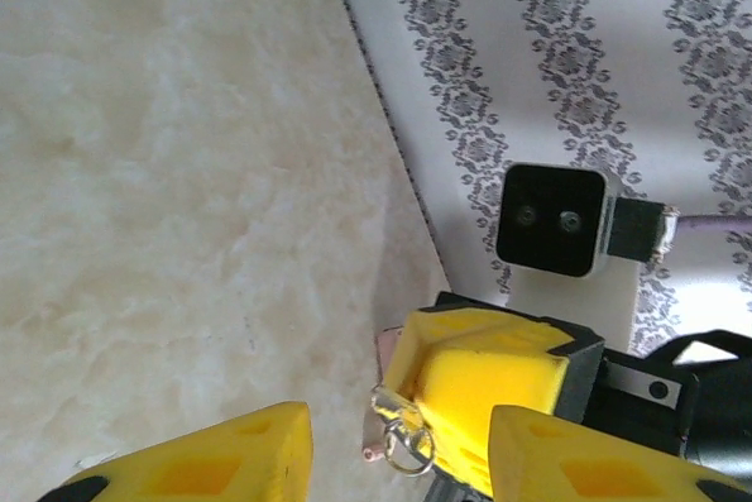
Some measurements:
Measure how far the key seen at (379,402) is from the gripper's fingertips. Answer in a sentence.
The distance from the fingertips to the key seen at (379,402) is 4.7 centimeters.
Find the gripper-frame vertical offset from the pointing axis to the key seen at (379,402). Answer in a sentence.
The TCP, moving up or down in gripper coordinates to center on the key seen at (379,402), needs to go 2.8 centimeters down.
